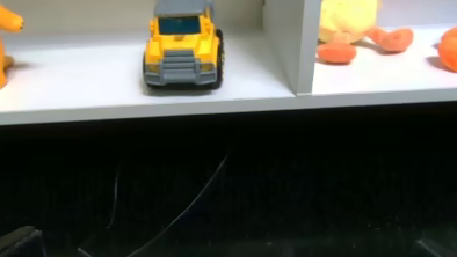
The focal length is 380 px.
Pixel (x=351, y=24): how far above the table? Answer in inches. ~4.9 in.
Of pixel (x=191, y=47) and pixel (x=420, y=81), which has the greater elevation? Pixel (x=191, y=47).
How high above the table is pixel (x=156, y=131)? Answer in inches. ~0.0 in.
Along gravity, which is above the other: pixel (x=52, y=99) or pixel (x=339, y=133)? Pixel (x=52, y=99).
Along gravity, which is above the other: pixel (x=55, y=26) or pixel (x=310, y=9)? Pixel (x=310, y=9).
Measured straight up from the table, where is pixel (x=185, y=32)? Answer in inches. ~5.6 in.
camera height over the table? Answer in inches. ~9.1 in.
